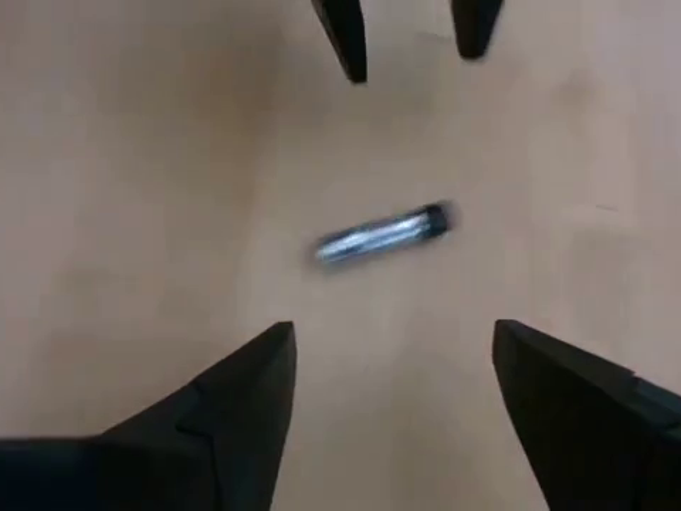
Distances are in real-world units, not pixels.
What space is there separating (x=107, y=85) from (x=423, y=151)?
0.101m

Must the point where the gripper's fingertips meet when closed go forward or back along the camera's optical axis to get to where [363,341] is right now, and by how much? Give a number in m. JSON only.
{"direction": "forward", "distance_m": 0.024}

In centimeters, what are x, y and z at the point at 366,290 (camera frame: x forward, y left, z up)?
(13.8, -0.8, -1.0)

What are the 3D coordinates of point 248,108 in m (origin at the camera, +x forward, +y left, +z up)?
(0.146, 0.029, 0.047)

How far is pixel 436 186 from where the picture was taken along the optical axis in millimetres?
154

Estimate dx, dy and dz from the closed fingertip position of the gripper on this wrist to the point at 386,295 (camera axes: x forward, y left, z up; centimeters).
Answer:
(3.0, -0.2, 0.7)

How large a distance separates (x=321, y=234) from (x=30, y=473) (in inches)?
4.25

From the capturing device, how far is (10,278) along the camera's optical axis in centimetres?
11.7

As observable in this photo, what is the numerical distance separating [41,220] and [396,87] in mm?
118

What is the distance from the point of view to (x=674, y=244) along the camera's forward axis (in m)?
0.171

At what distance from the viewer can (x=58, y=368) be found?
11.4 centimetres

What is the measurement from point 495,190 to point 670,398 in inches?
4.04

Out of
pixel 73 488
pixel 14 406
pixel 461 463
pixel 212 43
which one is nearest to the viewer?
pixel 73 488

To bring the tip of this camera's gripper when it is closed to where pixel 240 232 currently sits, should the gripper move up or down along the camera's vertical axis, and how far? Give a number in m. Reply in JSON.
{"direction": "up", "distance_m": 0.026}

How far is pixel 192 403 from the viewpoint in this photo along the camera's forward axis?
0.214 ft

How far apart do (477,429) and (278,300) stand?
69 millimetres

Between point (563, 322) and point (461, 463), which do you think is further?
point (563, 322)

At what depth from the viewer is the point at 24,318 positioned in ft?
0.379

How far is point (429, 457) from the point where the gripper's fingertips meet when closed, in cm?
4.4

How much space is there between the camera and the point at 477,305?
145 mm

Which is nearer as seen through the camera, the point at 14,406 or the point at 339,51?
the point at 14,406

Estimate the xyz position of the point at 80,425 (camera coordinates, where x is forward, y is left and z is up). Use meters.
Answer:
(0.112, 0.063, -0.041)

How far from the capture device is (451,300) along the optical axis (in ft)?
0.471

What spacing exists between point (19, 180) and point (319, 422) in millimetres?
104

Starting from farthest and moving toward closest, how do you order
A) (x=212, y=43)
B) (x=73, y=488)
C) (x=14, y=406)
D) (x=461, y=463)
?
(x=212, y=43)
(x=461, y=463)
(x=14, y=406)
(x=73, y=488)

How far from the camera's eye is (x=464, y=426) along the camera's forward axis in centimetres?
13.3

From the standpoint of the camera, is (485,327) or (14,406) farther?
(485,327)
